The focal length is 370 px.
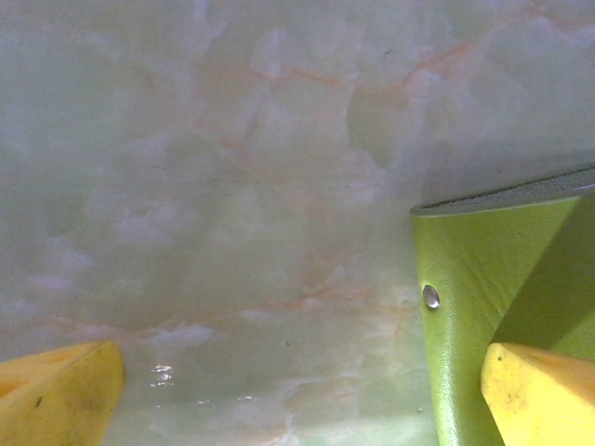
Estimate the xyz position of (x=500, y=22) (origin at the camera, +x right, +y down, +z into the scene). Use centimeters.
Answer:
(5.4, -5.3, 9.6)

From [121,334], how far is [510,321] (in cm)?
9.8

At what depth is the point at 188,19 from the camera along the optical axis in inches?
3.46

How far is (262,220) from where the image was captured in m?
0.094

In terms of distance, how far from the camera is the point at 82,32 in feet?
0.282

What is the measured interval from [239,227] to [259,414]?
52 mm

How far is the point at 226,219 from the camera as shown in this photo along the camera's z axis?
9.3 cm

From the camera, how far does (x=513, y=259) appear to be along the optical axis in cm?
8.5

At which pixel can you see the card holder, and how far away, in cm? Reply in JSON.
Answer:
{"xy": [466, 280], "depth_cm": 8.5}

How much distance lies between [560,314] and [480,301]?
2.2 cm

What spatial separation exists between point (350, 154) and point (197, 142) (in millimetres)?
39

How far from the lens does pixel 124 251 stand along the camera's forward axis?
0.301ft

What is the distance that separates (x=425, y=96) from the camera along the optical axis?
9.5 centimetres

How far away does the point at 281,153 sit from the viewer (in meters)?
0.093

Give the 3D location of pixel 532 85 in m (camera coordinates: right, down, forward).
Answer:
(0.064, -0.037, 0.098)
